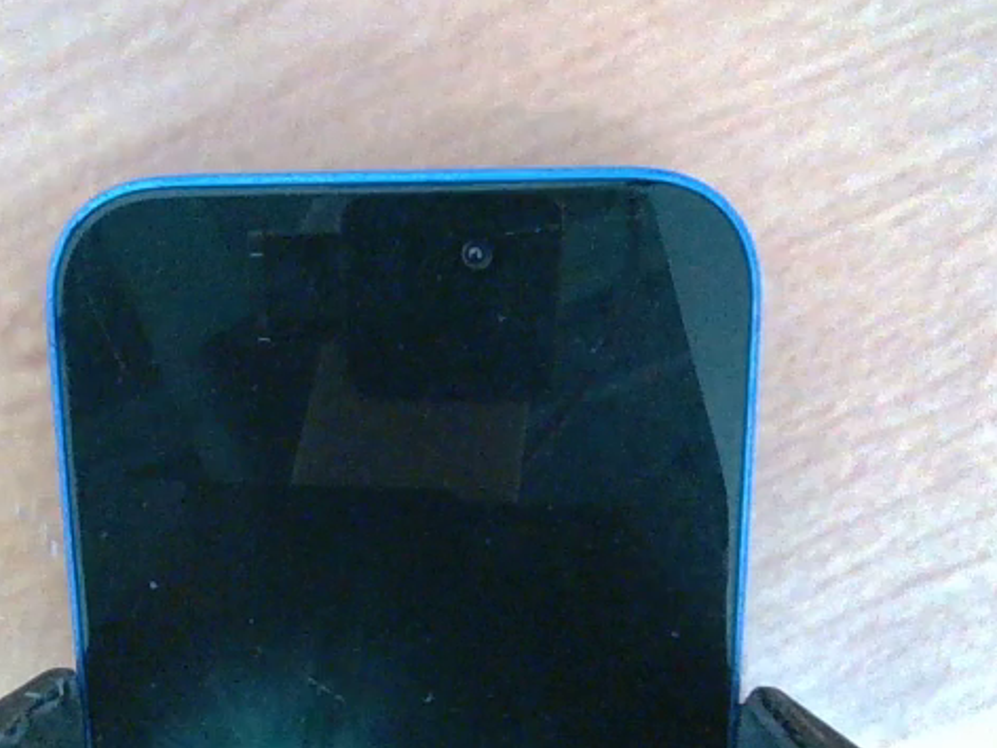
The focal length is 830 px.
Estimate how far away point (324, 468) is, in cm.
8.6
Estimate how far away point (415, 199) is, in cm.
8.1
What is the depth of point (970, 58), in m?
0.089
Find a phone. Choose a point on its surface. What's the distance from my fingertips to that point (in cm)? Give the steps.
Where the fingertips would meet: pixel (413, 712), depth ≈ 9.6 cm
Phone: pixel (408, 434), depth ≈ 8.5 cm
Forward = object depth − fingertip depth = 8.5 − 9.6 = -1.1 cm
Right of the fingertips ≈ -0.1 cm
Down from the fingertips ≈ -3.2 cm
Distance = √(forward² + right² + down²) = √((-1.1)² + (-0.1)² + (-3.2)²) = 3.4 cm
